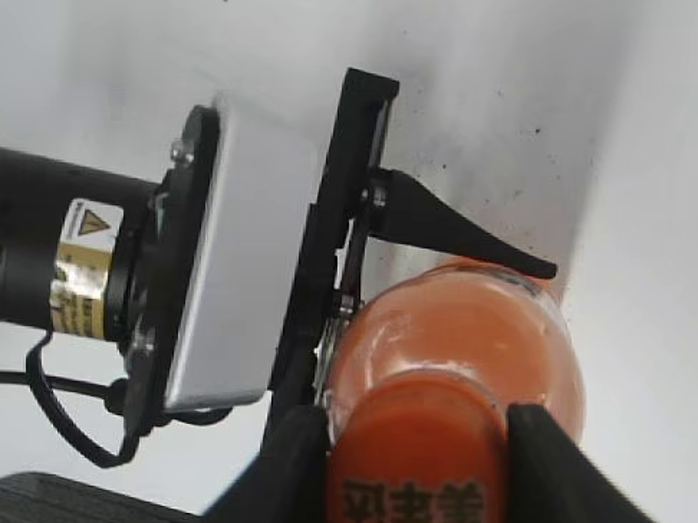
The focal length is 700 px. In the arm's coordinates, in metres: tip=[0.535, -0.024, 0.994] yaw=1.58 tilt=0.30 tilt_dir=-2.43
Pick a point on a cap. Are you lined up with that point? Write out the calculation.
Cap: pixel (417, 502)
Where the gripper would land: (420, 458)
Offset right in the image ≈ -0.001 m
Offset up in the image ≈ -0.007 m
Image right, in the arm's axes = (cos(yaw), sin(yaw)) = (cos(1.58), sin(1.58)) = (-0.009, 1.000)
Image up, in the arm's axes = (-sin(yaw), cos(yaw)) = (-1.000, -0.009)
Move = offset right × image right + offset up × image up = -0.001 × (-0.009, 1.000) + (-0.007) × (-1.000, -0.009) = (0.007, -0.001) m
Goal = tip + move = (0.535, -0.024) + (0.007, -0.001) = (0.542, -0.025) m
Length of the move = √(0.007² + (-0.001)²) = 0.007 m
Lined up (within 0.02 m)? 0.007 < 0.02, so yes
